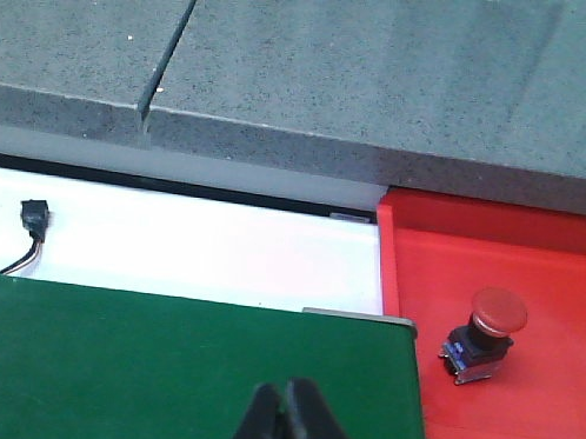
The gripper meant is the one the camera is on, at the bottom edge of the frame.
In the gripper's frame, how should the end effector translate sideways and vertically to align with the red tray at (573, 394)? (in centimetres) Right 22.0 centimetres, down 17.8 centimetres
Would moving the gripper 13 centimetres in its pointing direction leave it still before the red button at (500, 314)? Yes
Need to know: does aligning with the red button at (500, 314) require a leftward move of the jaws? No
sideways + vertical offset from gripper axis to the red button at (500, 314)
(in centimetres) Right 14.4 centimetres, down 9.7 centimetres
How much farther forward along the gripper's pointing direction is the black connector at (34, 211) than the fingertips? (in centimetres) 37.9 centimetres
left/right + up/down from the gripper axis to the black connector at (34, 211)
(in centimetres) Left 21.4 centimetres, down 5.6 centimetres
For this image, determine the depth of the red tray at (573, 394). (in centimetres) 45.0 centimetres
